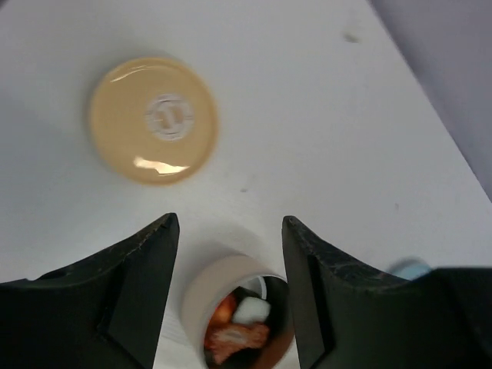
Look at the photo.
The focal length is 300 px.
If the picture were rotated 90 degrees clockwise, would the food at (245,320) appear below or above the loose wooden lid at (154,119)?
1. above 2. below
2. below
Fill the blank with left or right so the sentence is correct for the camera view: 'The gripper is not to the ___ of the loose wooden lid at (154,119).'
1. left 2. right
1. left
